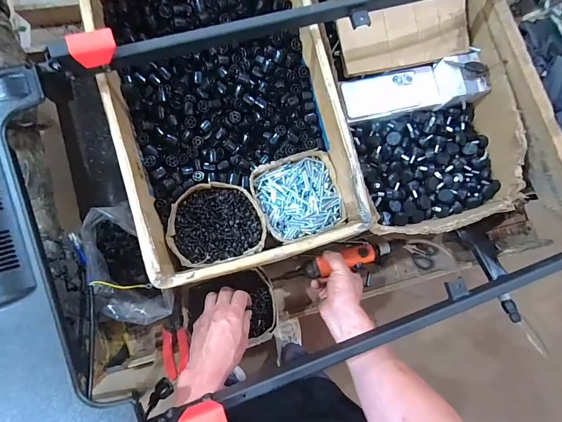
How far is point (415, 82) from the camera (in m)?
0.609
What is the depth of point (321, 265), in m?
0.630
